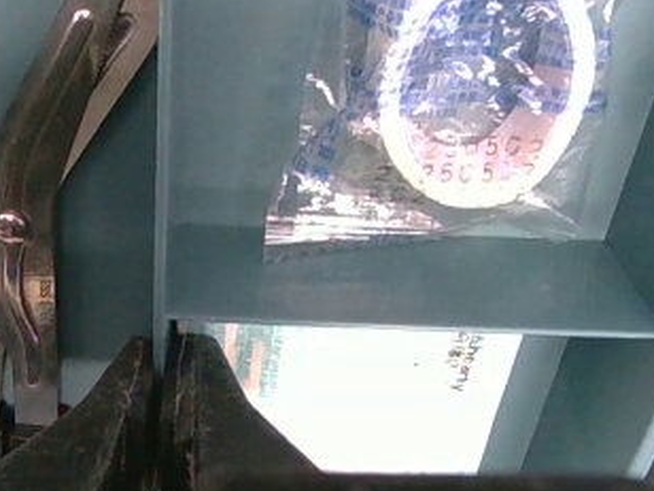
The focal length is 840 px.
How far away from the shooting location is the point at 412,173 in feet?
0.50

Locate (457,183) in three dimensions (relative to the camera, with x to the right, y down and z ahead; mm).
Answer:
(23, -11, 156)

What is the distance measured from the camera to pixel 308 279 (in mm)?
149

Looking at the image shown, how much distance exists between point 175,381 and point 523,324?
0.218ft

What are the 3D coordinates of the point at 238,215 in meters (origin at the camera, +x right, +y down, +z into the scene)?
(-0.017, -0.006, 0.159)

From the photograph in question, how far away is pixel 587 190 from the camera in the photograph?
16.9 centimetres

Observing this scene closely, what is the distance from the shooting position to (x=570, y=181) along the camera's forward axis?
16.7cm

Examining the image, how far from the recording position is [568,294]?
0.523ft

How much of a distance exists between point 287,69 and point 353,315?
45 millimetres

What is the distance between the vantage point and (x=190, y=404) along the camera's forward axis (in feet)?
0.34

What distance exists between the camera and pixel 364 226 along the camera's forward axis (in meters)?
0.16

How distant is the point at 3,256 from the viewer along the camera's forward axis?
0.507 ft

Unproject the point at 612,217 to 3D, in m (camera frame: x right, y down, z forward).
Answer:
(0.056, -0.005, 0.174)

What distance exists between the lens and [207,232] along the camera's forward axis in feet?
0.51
